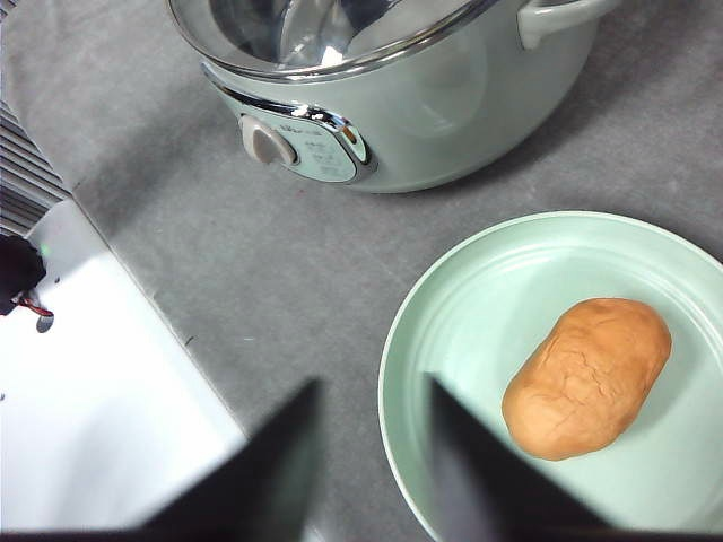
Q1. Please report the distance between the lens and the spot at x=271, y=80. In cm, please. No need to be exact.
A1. About 26 centimeters from the camera.

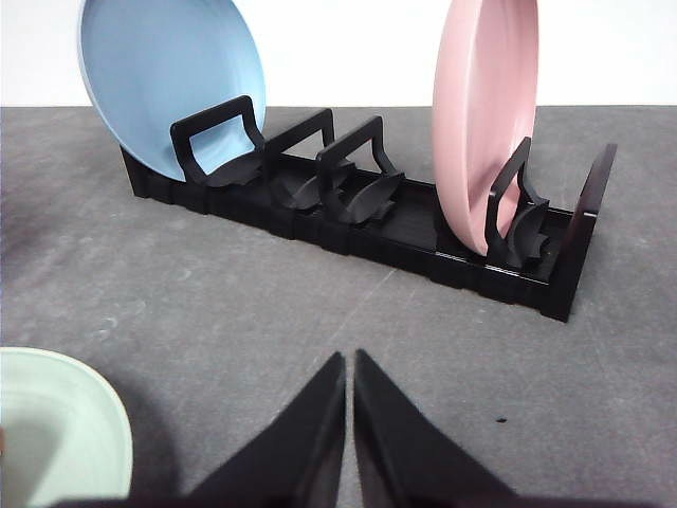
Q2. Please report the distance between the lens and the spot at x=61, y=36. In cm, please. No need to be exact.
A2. About 68 centimeters from the camera.

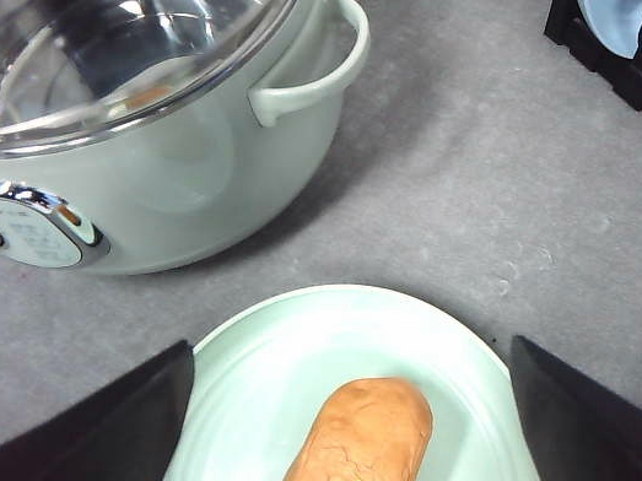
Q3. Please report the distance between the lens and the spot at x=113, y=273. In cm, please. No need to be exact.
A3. About 31 centimeters from the camera.

